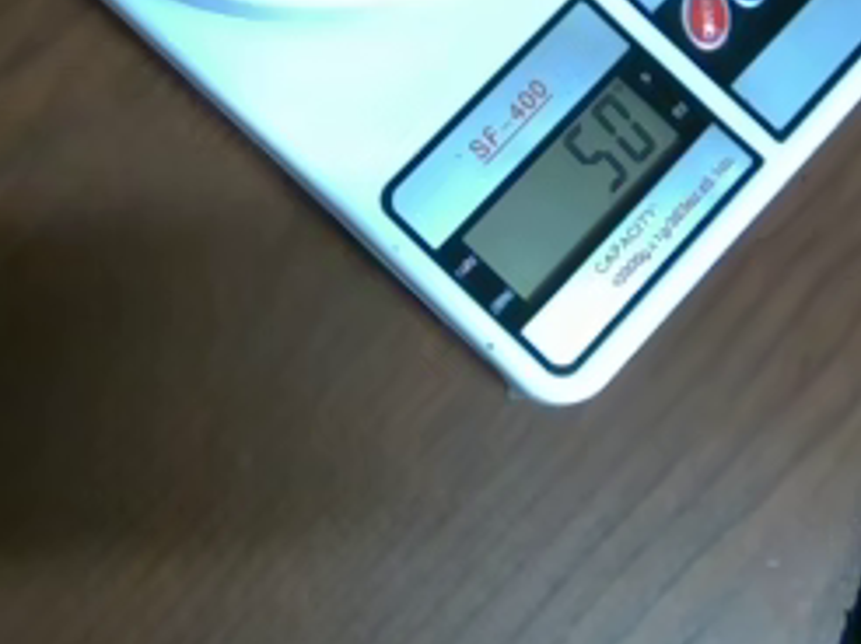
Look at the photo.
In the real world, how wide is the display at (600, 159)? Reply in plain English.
About 1.9 centimeters, judging by the image.
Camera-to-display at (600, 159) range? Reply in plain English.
24.7 centimeters.
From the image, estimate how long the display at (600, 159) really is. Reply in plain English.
Maybe 5.1 centimeters.
